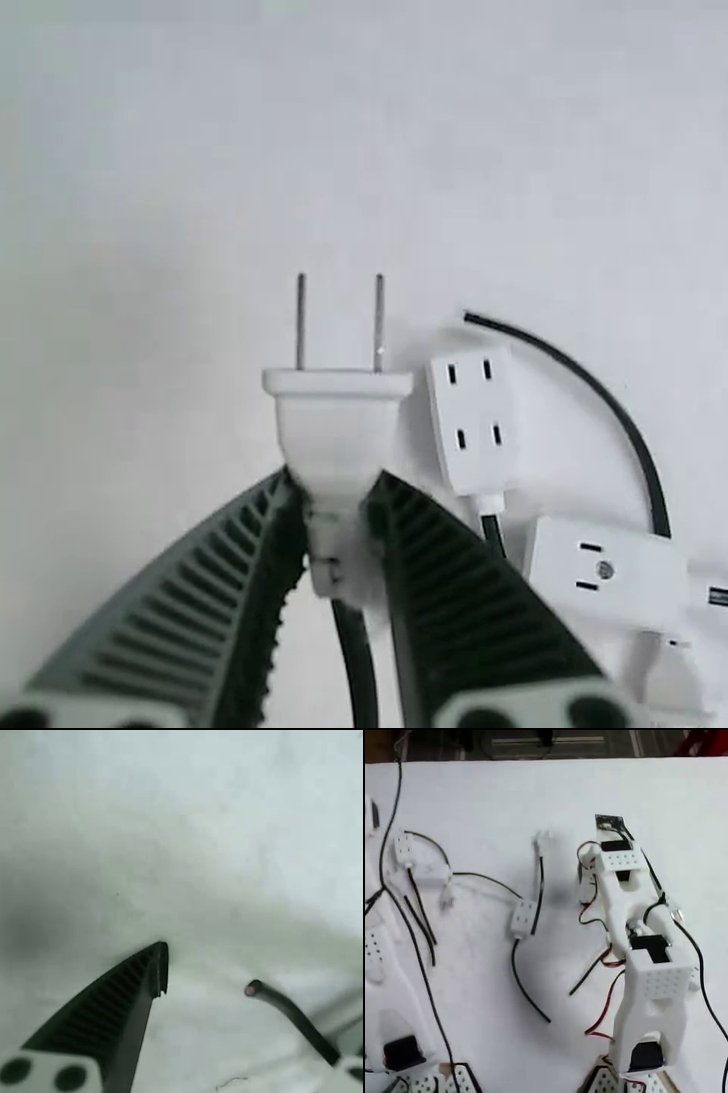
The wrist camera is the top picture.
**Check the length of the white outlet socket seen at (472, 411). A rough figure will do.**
53 mm end to end.

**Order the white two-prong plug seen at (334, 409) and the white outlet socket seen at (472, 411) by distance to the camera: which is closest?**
The white two-prong plug.

